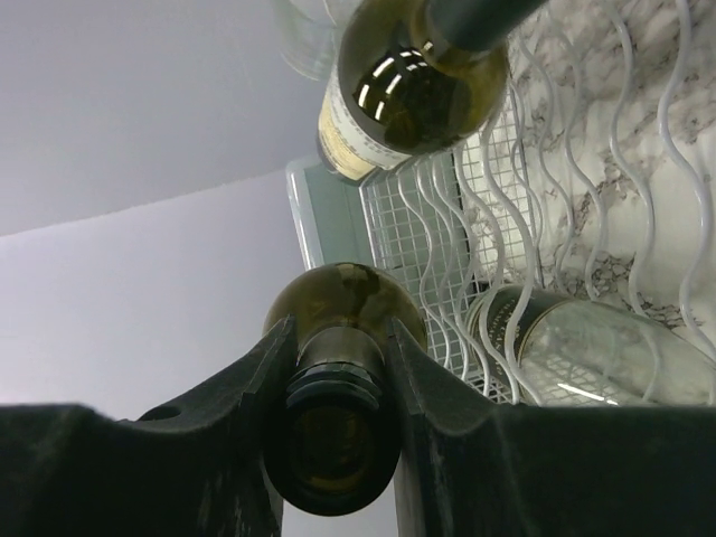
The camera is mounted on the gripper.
**Question:** What's the range from the camera to the surface at (284,139) in m? Roughly is fine.
**Answer:** About 0.72 meters.

**Question:** What's the range from the camera to the surface at (599,128) in m? Roughly is fine.
**Answer:** About 0.29 meters.

**Question:** What's the range from the camera to the surface at (521,68) in m? Roughly is fine.
**Answer:** About 0.36 meters.

**Question:** What's the range from the camera to the surface at (313,403) in m? Roughly is fine.
**Answer:** About 0.09 meters.

**Question:** What's the range from the camera to the surface at (553,166) in m? Roughly is fine.
**Answer:** About 0.35 meters.

**Question:** What's the range from the camera to the surface at (93,375) in m? Roughly is fine.
**Answer:** About 0.80 meters.

